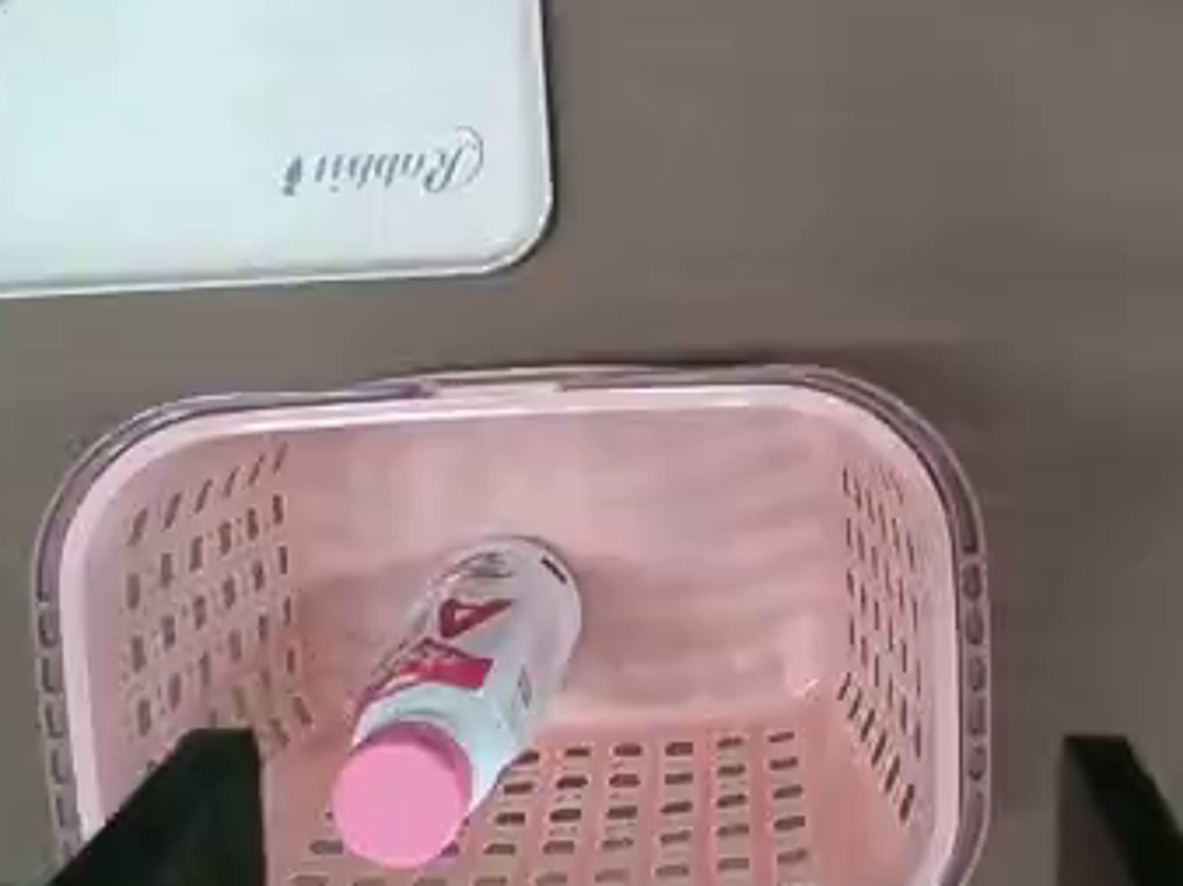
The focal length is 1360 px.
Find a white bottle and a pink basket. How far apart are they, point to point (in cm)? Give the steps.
White bottle: pixel (467, 681), depth ≈ 44.1 cm
Pink basket: pixel (754, 782), depth ≈ 54.8 cm
Difference across the image ≈ 11.8 cm
Depth difference = 54.8 - 44.1 = 10.7 cm
Distance = sqrt(difference across the image^2 + depth difference^2) = sqrt(11.8^2 + 10.7^2) = 15.9 cm
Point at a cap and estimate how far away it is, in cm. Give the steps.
Location: (404, 782)
Edges: (402, 723), (402, 866)
Size in the image = 866 - 723 = 143 px
Real size ≈ 4.1 cm
Distance from the camera = focal length * real size / size in the image = 1360 * 4.1 / 143 = 39.0 cm
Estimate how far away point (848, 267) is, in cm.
59.1
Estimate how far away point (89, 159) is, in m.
0.580
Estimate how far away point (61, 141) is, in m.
0.579
